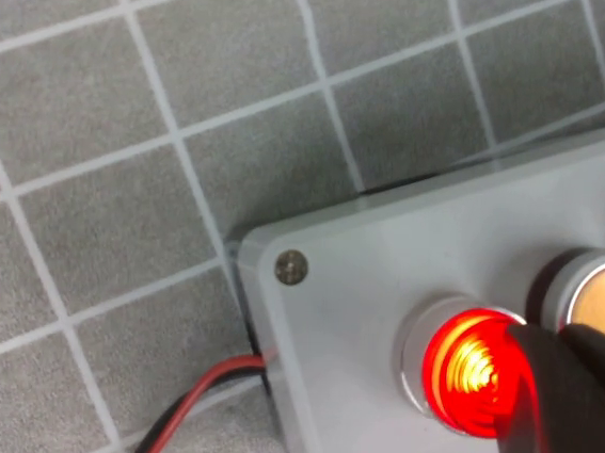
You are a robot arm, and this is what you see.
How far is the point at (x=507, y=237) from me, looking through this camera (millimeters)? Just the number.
139
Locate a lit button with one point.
(x=460, y=369)
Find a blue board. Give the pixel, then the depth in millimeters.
Blue board not visible.
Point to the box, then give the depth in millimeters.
(x=340, y=326), 132 millimeters
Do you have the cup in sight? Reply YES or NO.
NO.
